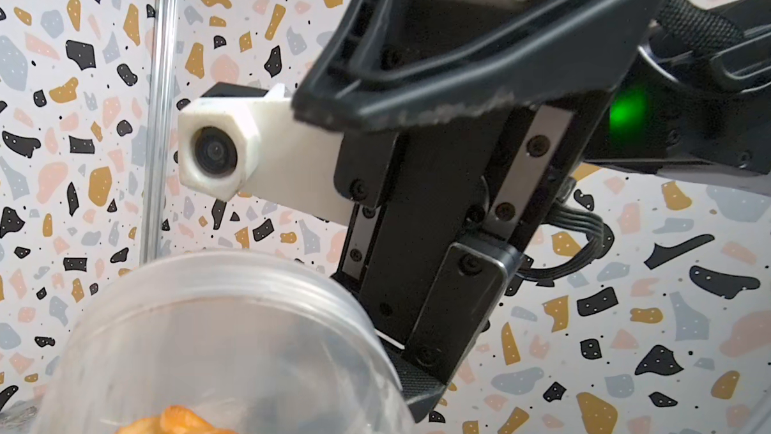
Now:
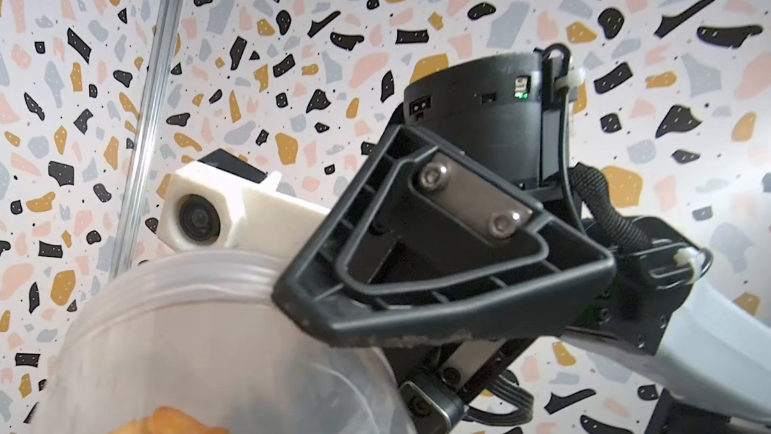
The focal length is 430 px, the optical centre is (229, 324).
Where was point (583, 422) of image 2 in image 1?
[693, 274]
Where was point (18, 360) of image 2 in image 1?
[67, 264]
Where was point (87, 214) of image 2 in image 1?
[115, 101]
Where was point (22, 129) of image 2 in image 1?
[31, 3]
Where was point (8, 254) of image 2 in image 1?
[40, 153]
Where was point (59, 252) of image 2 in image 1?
[90, 147]
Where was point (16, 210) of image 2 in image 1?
[40, 102]
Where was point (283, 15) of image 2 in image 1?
out of view
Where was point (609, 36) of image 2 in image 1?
out of view
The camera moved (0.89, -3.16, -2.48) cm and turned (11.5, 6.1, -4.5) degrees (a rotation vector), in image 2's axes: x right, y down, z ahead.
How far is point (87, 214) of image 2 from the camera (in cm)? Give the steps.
Match in image 1: (115, 101)
Lens distortion: small, but non-square pixels can throw off triangulation
Depth by eye ~ 78.4 cm
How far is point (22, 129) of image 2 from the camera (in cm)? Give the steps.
Match in image 1: (31, 3)
Lens distortion: small, but non-square pixels can throw off triangulation
Depth by eye ~ 63.9 cm
